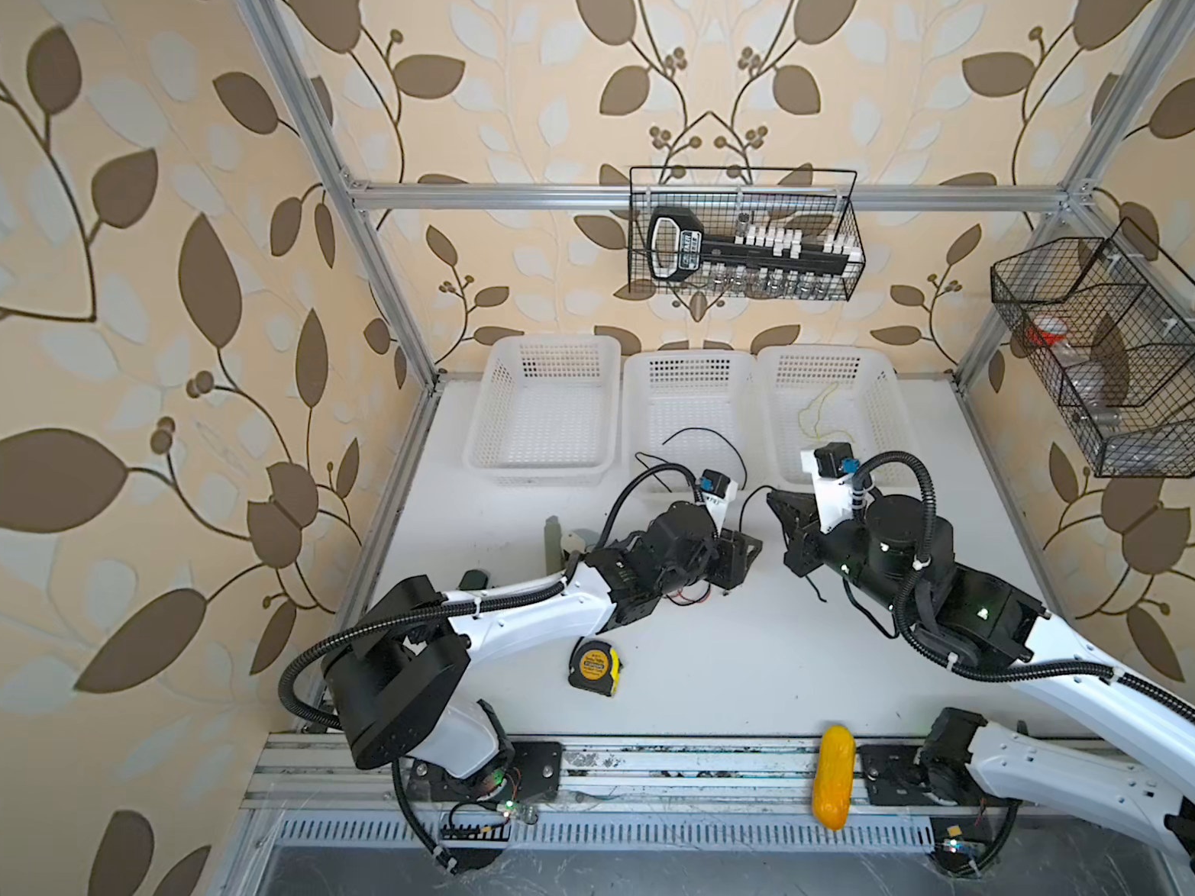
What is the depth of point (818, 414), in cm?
110.7
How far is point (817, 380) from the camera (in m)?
1.162
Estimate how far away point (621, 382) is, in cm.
107.7
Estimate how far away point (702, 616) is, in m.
0.894
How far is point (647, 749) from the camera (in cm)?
78.1
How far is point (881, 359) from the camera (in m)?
1.128
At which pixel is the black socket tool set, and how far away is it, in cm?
(679, 247), 85.6 cm
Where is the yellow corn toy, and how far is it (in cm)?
(835, 758), 73.4 cm
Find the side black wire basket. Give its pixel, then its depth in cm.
(1118, 337), 80.9 cm
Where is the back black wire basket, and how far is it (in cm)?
(695, 233), 83.4 cm
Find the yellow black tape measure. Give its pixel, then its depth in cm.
(595, 667), 81.3 cm
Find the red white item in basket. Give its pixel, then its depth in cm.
(1049, 330), 81.5 cm
